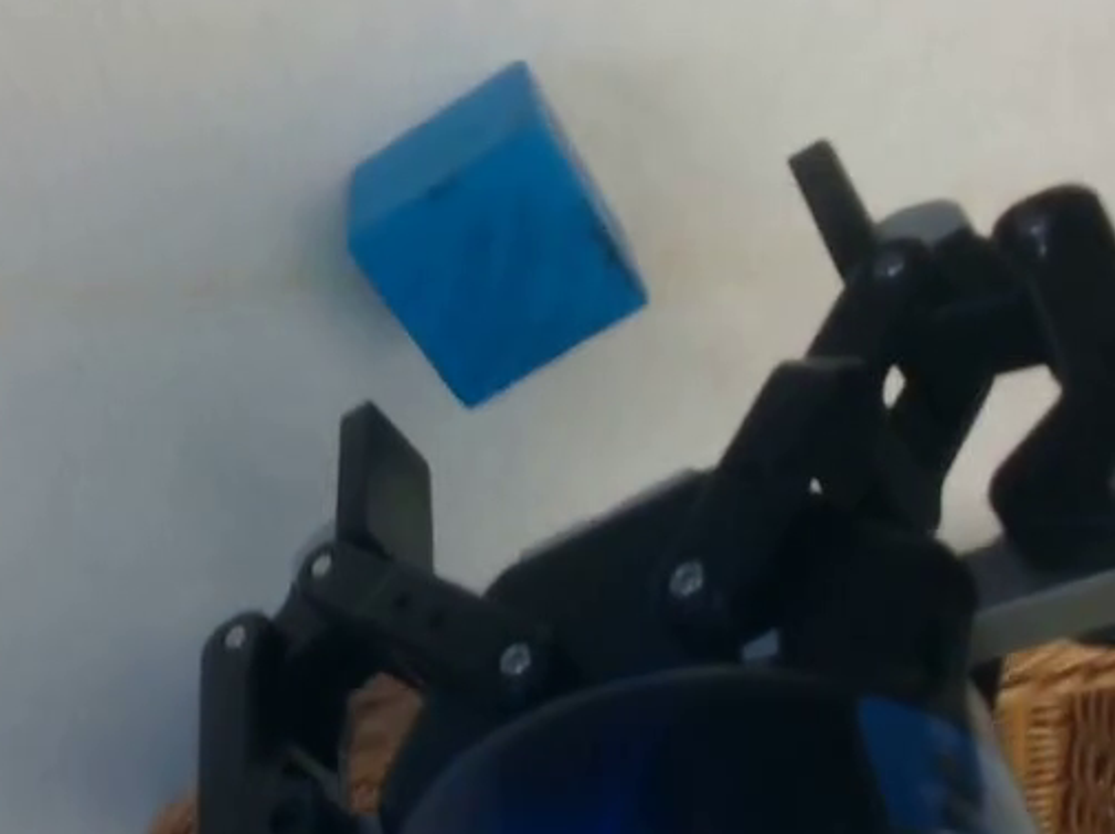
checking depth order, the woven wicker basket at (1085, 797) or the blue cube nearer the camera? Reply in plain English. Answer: The blue cube, it seems.
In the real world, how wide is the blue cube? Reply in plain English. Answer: Just about 4.9 cm.
